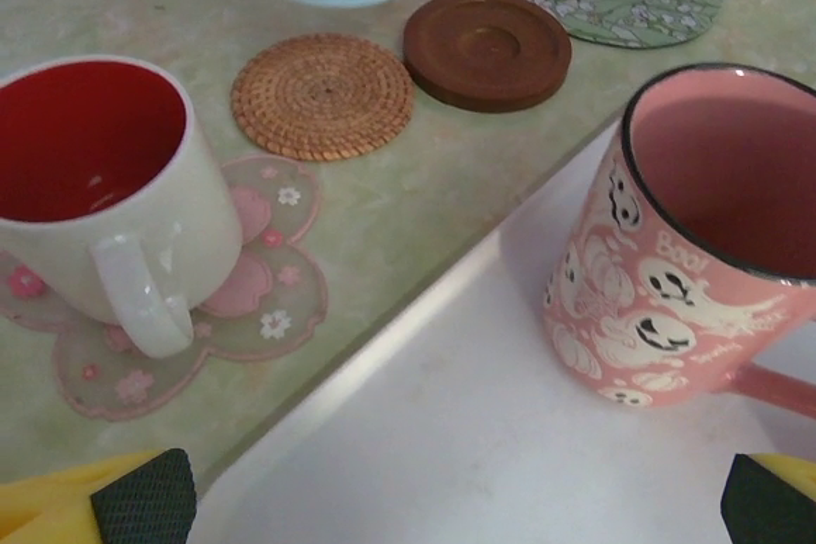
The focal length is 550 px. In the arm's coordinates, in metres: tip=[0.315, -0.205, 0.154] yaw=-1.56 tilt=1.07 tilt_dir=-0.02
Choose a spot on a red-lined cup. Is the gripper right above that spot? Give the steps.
Red-lined cup: pixel (117, 208)
Where the gripper would land: (435, 539)
Gap right in the image: about -0.111 m
Gap up in the image: about 0.086 m
Image right, in the arm's axes = (cos(yaw), sin(yaw)) = (cos(-1.56), sin(-1.56)) = (0.011, -1.000)
Image up, in the arm's axes = (-sin(yaw), cos(yaw)) = (1.000, 0.011)
Move = gap right * image right + gap up * image up = -0.111 * (0.011, -1.000) + 0.086 * (1.000, 0.011) = (0.085, 0.112) m
New position = tip + move = (0.315, -0.205) + (0.085, 0.112) = (0.400, -0.093) m
Distance to move = sqrt(0.085^2 + 0.112^2) = 0.141 m
Lined up (within 0.02 m)? 0.141 >= 0.02, so no
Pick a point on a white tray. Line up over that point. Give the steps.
White tray: pixel (448, 475)
Where the gripper would land: (435, 539)
Gap right in the image: about 0.004 m
Gap up in the image: about 0.024 m
Image right, in the arm's axes = (cos(yaw), sin(yaw)) = (cos(-1.56), sin(-1.56)) = (0.011, -1.000)
Image up, in the arm's axes = (-sin(yaw), cos(yaw)) = (1.000, 0.011)
Move = gap right * image right + gap up * image up = 0.004 * (0.011, -1.000) + 0.024 * (1.000, 0.011) = (0.024, -0.004) m
New position = tip + move = (0.315, -0.205) + (0.024, -0.004) = (0.339, -0.209) m
Distance to move = sqrt(0.024^2 + (-0.004)^2) = 0.024 m
Lined up before the move (within 0.02 m)? 0.024 >= 0.02, so no
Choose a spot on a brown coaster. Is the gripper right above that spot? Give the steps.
Brown coaster: pixel (320, 96)
Where the gripper would land: (435, 539)
Gap right in the image: about -0.077 m
Gap up in the image: about 0.235 m
Image right, in the arm's axes = (cos(yaw), sin(yaw)) = (cos(-1.56), sin(-1.56)) = (0.011, -1.000)
Image up, in the arm's axes = (-sin(yaw), cos(yaw)) = (1.000, 0.011)
Move = gap right * image right + gap up * image up = -0.077 * (0.011, -1.000) + 0.235 * (1.000, 0.011) = (0.234, 0.080) m
New position = tip + move = (0.315, -0.205) + (0.234, 0.080) = (0.549, -0.125) m
Distance to move = sqrt(0.234^2 + 0.080^2) = 0.247 m
Lined up (within 0.02 m)? 0.247 >= 0.02, so no
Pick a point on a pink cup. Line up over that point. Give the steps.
Pink cup: pixel (739, 219)
Where the gripper would land: (435, 539)
Gap right in the image: about 0.117 m
Gap up in the image: about 0.113 m
Image right, in the arm's axes = (cos(yaw), sin(yaw)) = (cos(-1.56), sin(-1.56)) = (0.011, -1.000)
Image up, in the arm's axes = (-sin(yaw), cos(yaw)) = (1.000, 0.011)
Move = gap right * image right + gap up * image up = 0.117 * (0.011, -1.000) + 0.113 * (1.000, 0.011) = (0.114, -0.116) m
New position = tip + move = (0.315, -0.205) + (0.114, -0.116) = (0.429, -0.321) m
Distance to move = sqrt(0.114^2 + (-0.116)^2) = 0.163 m
Lined up before the move (within 0.02 m)? 0.163 >= 0.02, so no
